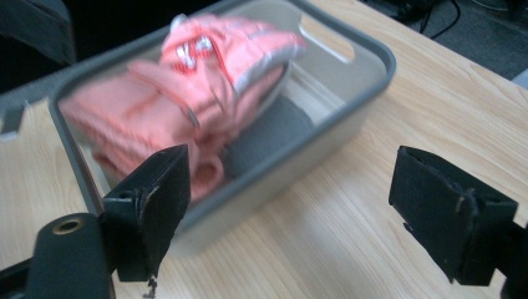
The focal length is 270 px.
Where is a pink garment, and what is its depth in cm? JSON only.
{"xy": [183, 100], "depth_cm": 17.0}
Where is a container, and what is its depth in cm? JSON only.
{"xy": [341, 74], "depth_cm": 29.7}
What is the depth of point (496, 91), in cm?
31.7
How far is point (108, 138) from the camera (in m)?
0.160
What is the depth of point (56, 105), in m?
0.232
